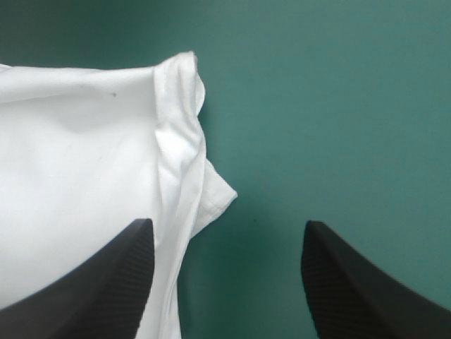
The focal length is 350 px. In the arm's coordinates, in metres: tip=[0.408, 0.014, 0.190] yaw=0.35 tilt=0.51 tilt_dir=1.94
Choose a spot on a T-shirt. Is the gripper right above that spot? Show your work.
T-shirt: pixel (102, 147)
Where the gripper would land: (227, 225)
Gap right in the picture ~ -0.085 m
Gap up in the picture ~ 0.050 m
Picture right, in the arm's axes = (cos(yaw), sin(yaw)) = (cos(0.35), sin(0.35)) = (0.939, 0.343)
Picture up, in the arm's axes = (-sin(yaw), cos(yaw)) = (-0.343, 0.939)
Move = gap right * picture right + gap up * picture up = -0.085 * (0.939, 0.343) + 0.050 * (-0.343, 0.939) = (-0.097, 0.018) m
New position = tip + move = (0.408, 0.014) + (-0.097, 0.018) = (0.311, 0.032) m
Length of the move = sqrt((-0.097)**2 + 0.018**2) = 0.099 m
Lined up (within 0.02 m)? 0.099 >= 0.02, so no
